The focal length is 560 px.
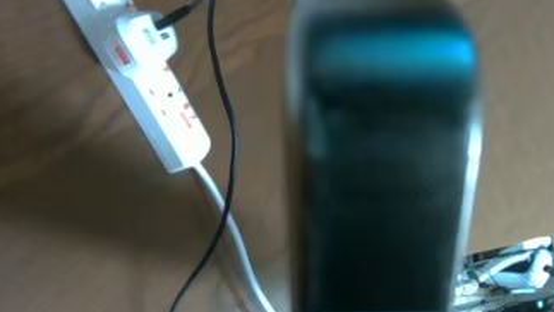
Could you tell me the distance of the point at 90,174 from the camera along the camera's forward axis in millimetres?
511

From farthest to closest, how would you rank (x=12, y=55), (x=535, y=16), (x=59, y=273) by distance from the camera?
(x=535, y=16) > (x=12, y=55) > (x=59, y=273)

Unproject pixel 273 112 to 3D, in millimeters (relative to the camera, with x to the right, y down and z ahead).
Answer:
(-2, -58, 786)

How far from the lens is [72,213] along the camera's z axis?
0.483 metres

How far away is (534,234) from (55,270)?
0.748 metres

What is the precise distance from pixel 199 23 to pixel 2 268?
391mm

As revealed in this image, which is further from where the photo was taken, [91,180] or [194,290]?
[194,290]

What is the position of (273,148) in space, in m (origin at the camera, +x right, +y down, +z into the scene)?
(-0.002, -0.009, 0.758)

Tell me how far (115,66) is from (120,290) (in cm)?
20.7

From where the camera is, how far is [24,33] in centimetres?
50.6

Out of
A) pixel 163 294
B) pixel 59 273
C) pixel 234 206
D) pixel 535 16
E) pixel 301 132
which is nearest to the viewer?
pixel 301 132

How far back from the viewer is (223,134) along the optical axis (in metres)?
0.680

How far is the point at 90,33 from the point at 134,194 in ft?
0.501

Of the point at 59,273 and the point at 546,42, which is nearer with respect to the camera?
the point at 59,273

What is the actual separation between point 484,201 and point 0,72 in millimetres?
725

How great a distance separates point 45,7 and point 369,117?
54.1 cm

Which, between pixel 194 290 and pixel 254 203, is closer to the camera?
pixel 194 290

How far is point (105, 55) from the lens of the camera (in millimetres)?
556

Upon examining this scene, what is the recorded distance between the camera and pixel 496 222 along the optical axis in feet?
2.993

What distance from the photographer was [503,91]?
0.831 meters

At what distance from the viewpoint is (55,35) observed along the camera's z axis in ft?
1.745

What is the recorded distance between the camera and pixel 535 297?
2232mm

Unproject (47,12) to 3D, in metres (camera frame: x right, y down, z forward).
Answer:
(-0.196, -0.122, 0.532)
